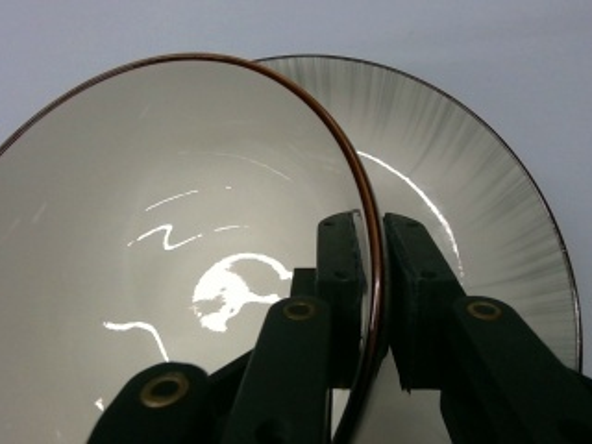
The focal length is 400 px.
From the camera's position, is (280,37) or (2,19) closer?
(280,37)

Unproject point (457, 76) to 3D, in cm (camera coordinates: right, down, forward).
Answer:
(6.6, -5.9, 15.8)

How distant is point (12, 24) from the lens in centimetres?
26.0

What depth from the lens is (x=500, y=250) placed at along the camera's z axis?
4.75 inches

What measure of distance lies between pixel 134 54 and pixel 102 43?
0.025 meters

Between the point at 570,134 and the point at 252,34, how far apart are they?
0.487ft

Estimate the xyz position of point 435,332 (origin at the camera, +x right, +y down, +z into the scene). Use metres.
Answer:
(0.025, 0.020, 0.071)

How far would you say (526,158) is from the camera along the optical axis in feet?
0.456

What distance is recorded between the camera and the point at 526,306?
113 mm

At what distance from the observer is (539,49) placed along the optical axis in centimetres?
15.2

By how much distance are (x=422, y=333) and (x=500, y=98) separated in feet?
0.389

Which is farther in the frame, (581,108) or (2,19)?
(2,19)

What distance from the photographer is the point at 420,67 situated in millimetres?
164

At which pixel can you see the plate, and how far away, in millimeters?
(498, 230), 121 millimeters

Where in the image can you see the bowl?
(152, 243)

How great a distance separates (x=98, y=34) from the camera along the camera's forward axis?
0.765 feet

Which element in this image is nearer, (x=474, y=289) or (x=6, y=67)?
(x=474, y=289)

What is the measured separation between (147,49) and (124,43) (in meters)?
0.016

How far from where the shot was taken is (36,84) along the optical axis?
0.232 metres
